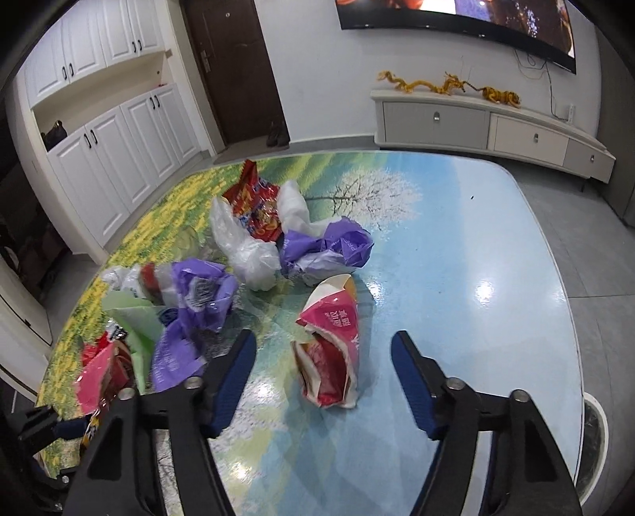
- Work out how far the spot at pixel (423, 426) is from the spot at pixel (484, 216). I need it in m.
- It's about 0.205 m.
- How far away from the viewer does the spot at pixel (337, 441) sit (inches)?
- Its depth is about 4.2 in.
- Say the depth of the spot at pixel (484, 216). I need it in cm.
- Close to 19.4 cm.
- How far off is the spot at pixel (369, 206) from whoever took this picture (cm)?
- It's 23.1 cm away.
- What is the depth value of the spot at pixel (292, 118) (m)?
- 1.411 m.
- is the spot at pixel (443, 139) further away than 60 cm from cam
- Yes
